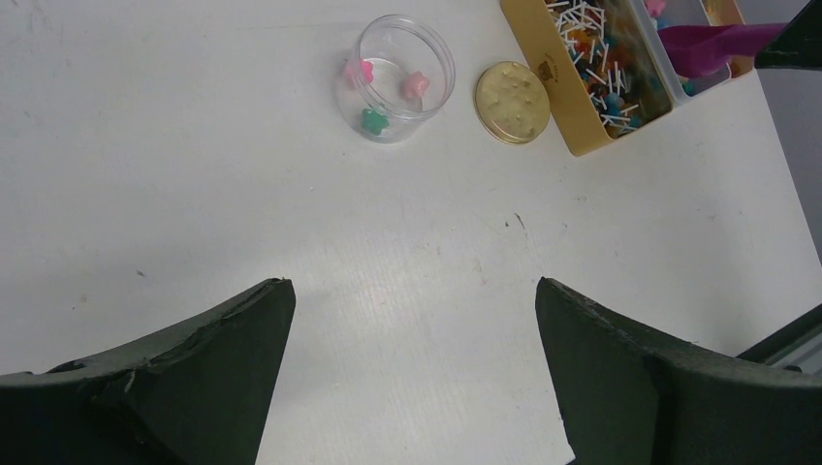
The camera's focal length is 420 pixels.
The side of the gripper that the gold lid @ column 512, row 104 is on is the right.
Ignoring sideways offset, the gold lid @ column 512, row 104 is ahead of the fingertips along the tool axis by 28.4 centimeters.
